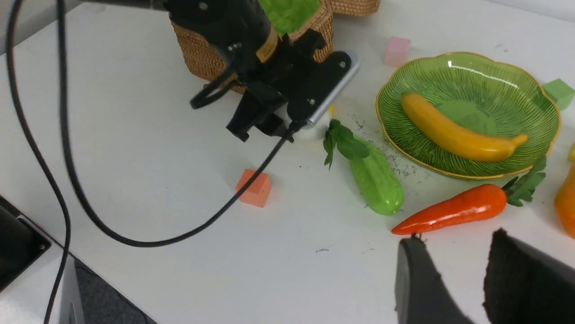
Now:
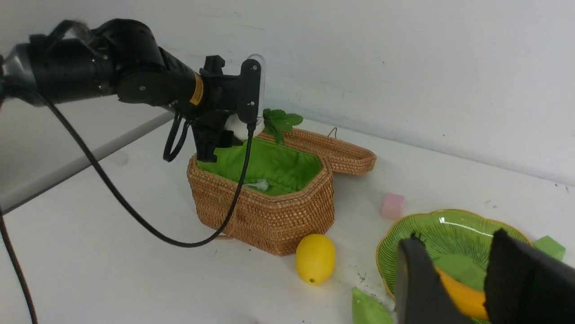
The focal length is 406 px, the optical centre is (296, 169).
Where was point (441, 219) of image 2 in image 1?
[447, 63]
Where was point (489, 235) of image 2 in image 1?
[497, 80]
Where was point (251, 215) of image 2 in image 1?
hidden
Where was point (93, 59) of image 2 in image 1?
moved
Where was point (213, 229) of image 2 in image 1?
[204, 80]
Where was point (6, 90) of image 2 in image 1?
moved
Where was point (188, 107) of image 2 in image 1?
moved
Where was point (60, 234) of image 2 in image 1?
[44, 86]
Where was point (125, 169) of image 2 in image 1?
[103, 16]
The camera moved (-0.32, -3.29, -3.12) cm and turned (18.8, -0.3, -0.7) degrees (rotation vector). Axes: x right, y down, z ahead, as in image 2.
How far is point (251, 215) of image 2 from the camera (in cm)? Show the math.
Same point in image 1: hidden, so can't triangulate
Depth ≈ 67.9 cm
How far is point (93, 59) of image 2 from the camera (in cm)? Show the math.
Same point in image 1: it moved, so can't triangulate
Depth ≈ 38.8 cm
